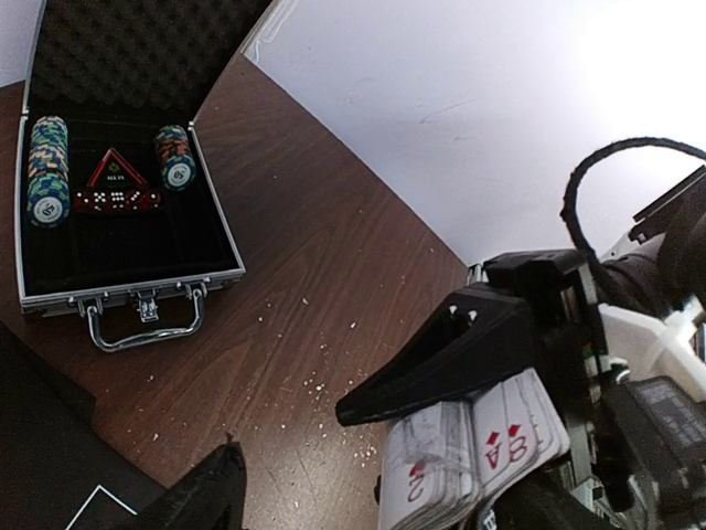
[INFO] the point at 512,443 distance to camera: 8.3 centimetres
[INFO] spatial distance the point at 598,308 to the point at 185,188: 38.7 centimetres
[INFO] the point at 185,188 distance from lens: 36.4 centimetres
